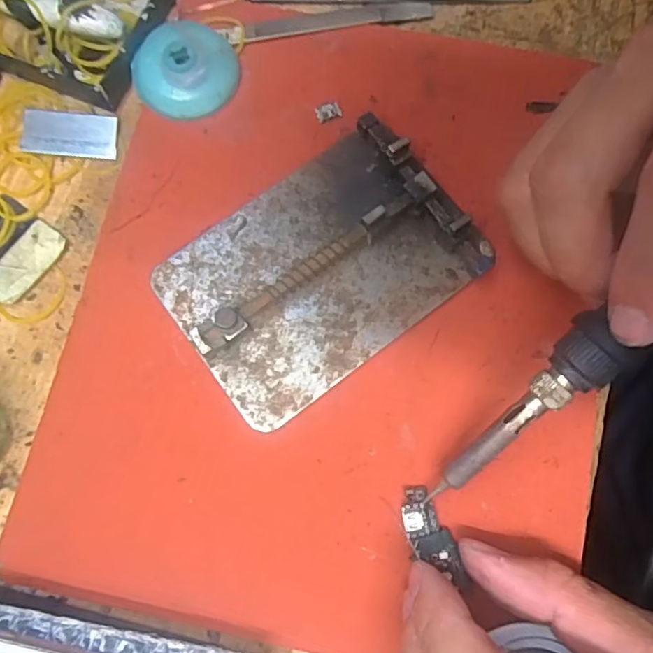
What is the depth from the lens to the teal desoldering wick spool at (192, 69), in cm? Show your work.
Opposite edges: (130, 68), (240, 68)
Real size across the line of sight ~ 4.7 cm
Apparent size = 240 - 130 = 110 px
Focal length ~ 530 px
Distance from the camera = focal length * real size / apparent size = 530 * 4.7 / 110 = 22.6 cm
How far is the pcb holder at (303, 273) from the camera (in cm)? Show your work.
Opposite edges: (202, 359), (438, 183)
Real size across the line of sight ~ 11.4 cm
Apparent size = sqrt((438 - 202)**2 + (359 - 183)**2) = 294 px
Distance from the camera = focal length * real size / apparent size = 530 * 11.4 / 294 = 20.6 cm
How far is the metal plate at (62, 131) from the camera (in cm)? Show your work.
Opposite edges: (21, 129), (117, 138)
Real size across the line of sight ~ 4.1 cm
Apparent size = sqrt((117 - 21)**2 + (138 - 129)**2) = 96 px
Distance from the camera = focal length * real size / apparent size = 530 * 4.1 / 96 = 22.6 cm
